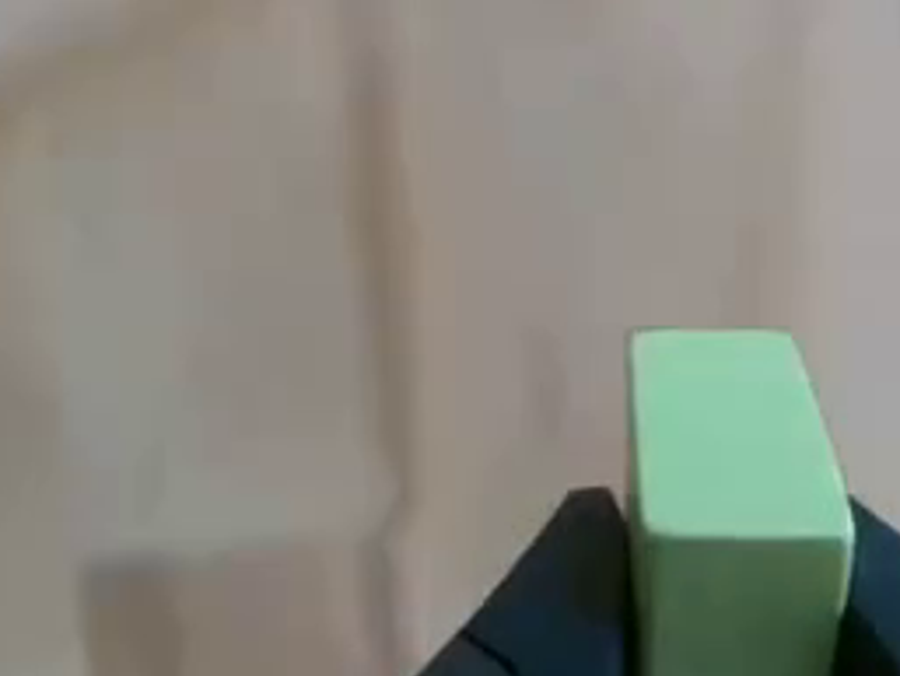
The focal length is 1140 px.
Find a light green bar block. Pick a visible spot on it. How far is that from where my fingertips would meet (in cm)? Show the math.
Where the fingertips would meet: pixel (700, 535), depth ≈ 10.9 cm
Light green bar block: pixel (744, 530), depth ≈ 7.5 cm
Ahead = object depth - fingertip depth = 7.5 - 10.9 = -3.4 cm
Right of the fingertips ≈ 0.0 cm
Down from the fingertips ≈ -0.6 cm
Distance = sqrt(ahead^2 + right^2 + down^2) = sqrt((-3.4)^2 + 0.0^2 + (-0.6)^2) = 3.5 cm
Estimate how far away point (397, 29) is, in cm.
14.0
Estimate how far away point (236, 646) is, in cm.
14.6
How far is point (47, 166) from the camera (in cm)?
13.1
